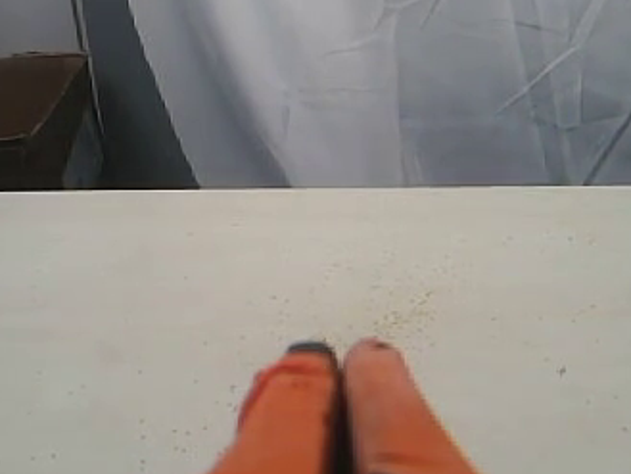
The point at column 436, row 235 has a depth from the camera of 66.2 centimeters.
The depth at the point at column 156, row 409 is 50.6 centimeters.
Measured from the camera, the point at column 104, row 43 is 112.7 centimeters away.
